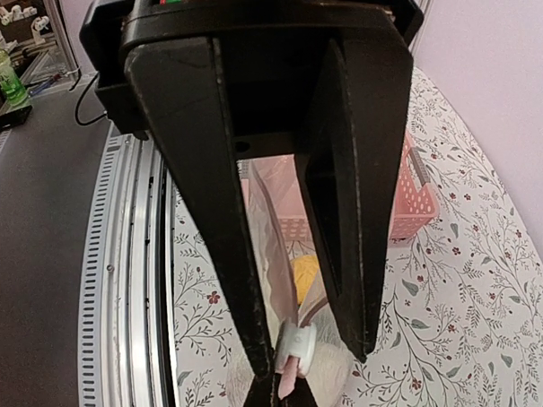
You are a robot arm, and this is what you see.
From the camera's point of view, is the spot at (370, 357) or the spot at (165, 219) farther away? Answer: spot at (165, 219)
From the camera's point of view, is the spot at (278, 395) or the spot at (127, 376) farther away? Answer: spot at (127, 376)
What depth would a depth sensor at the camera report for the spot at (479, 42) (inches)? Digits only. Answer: 22.1
